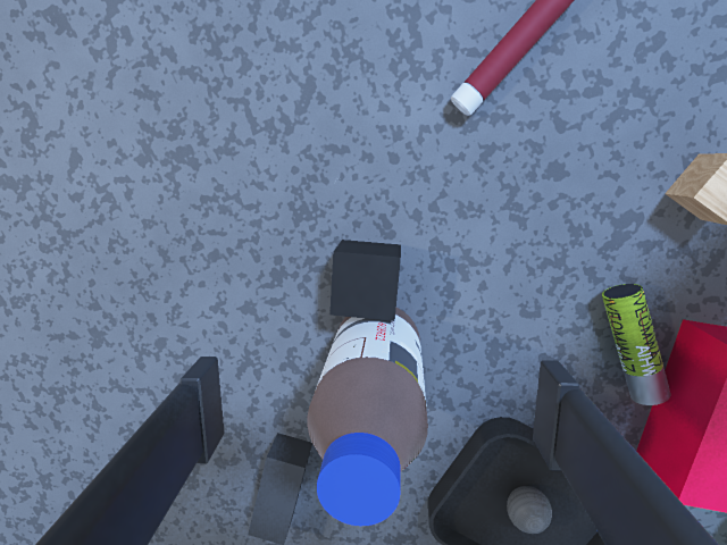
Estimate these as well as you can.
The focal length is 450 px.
distance from camera to the battery at (636, 343): 25 cm.
dist the battery at (636, 343) to the block at (280, 488): 23 cm.
the tray at (493, 488) distance to camera: 31 cm.
farther from viewpoint the block at (280, 488) vs the cube at (365, 279): The block.
camera range to the point at (291, 206): 27 cm.
relative depth the ball at (529, 510) wrt the bottle at (368, 417): 10 cm.
camera depth of the marker at (508, 53): 23 cm.
the point at (446, 123) depth from viewpoint: 25 cm.
